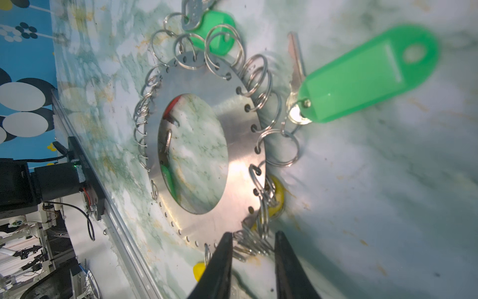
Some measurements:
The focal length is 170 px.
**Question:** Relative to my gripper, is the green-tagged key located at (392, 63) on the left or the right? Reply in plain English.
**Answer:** In this image, the green-tagged key located at (392, 63) sits on the gripper's right.

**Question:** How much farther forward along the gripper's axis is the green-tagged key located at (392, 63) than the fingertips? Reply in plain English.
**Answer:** Measured along the approach axis, the fingertips are short of the green-tagged key located at (392, 63) by 0.6 centimeters.

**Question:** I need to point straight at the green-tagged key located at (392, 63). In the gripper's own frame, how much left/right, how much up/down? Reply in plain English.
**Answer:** Aligning the claw with the green-tagged key located at (392, 63) in gripper coordinates takes 5.3 centimeters to the right and 8.5 centimeters up.

